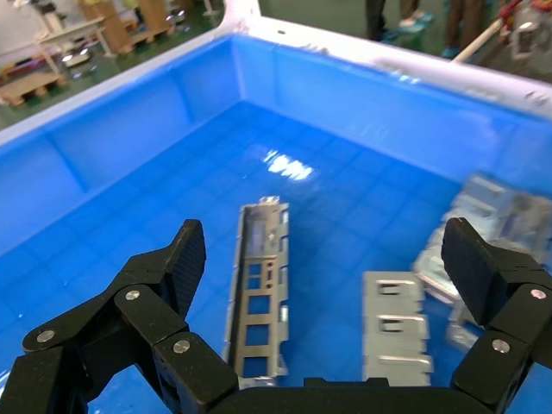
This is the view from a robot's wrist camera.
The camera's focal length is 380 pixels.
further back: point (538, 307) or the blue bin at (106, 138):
The blue bin at (106, 138).
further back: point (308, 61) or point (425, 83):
Point (308, 61).
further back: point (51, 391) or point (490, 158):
Point (490, 158).
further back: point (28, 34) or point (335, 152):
Point (28, 34).
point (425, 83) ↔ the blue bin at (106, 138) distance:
27 centimeters.
